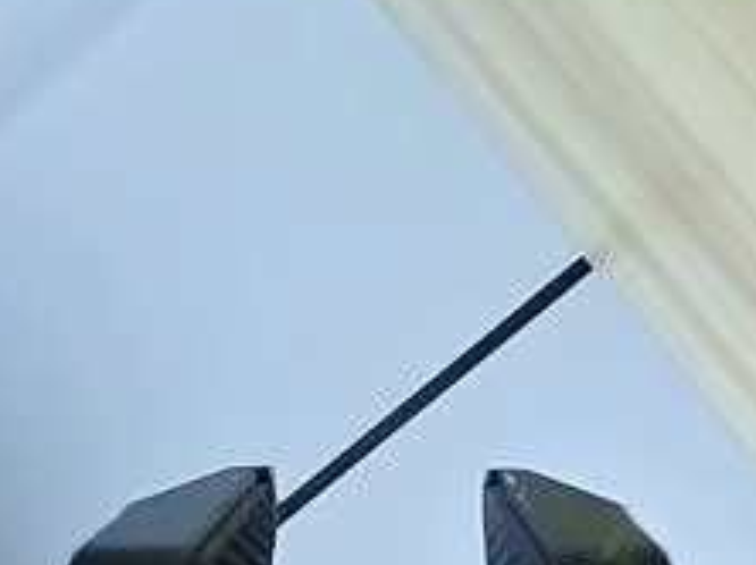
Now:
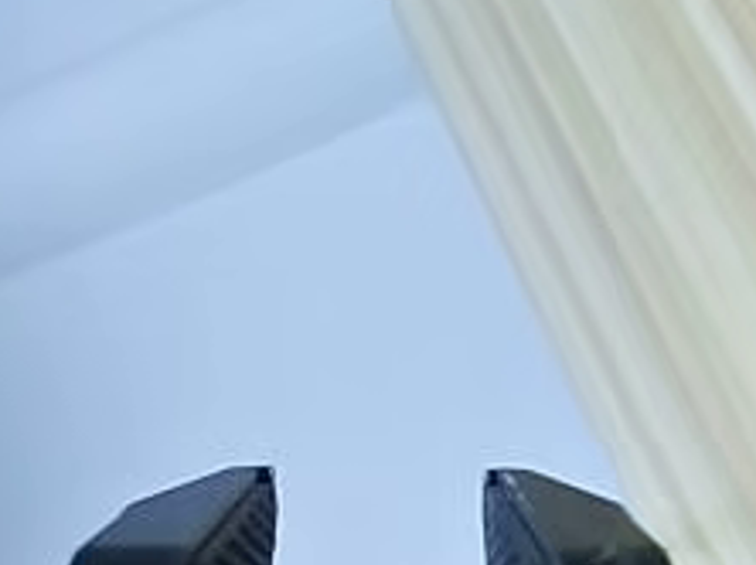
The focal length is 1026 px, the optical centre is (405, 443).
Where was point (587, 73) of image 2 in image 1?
out of view
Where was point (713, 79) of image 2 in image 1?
out of view
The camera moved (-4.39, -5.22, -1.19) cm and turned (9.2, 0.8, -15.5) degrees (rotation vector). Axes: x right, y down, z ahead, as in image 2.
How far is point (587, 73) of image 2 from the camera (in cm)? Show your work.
Match in image 1: out of view, so can't triangulate
Depth ≈ 49.6 cm
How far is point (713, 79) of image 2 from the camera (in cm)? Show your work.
Match in image 1: out of view, so can't triangulate
Depth ≈ 35.9 cm
